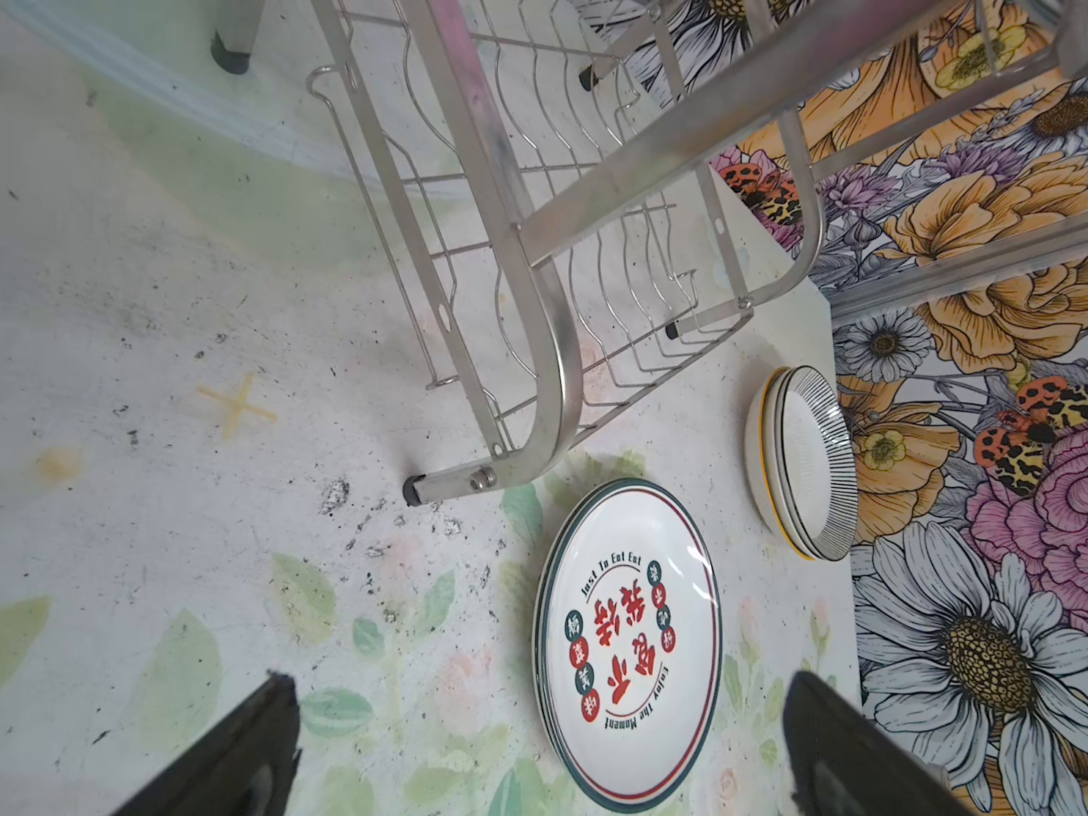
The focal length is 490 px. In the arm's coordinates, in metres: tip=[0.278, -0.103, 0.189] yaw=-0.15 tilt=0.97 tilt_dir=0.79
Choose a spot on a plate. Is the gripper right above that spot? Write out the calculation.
Plate: pixel (628, 630)
Where the gripper would land: (280, 627)
Error right in the image ≈ 0.227 m
Error up in the image ≈ -0.018 m
Image right, in the arm's axes = (cos(yaw), sin(yaw)) = (cos(-0.15), sin(-0.15)) = (0.989, -0.149)
Image up, in the arm's axes = (-sin(yaw), cos(yaw)) = (0.149, 0.989)
Move = error right * image right + error up * image up = 0.227 * (0.989, -0.149) + (-0.018) * (0.149, 0.989) = (0.222, -0.052) m
Target = tip + move = (0.278, -0.103) + (0.222, -0.052) = (0.500, -0.155) m
Distance to move = sqrt(0.222^2 + (-0.052)^2) = 0.228 m
Lined up (within 0.02 m)? 0.228 >= 0.02, so no
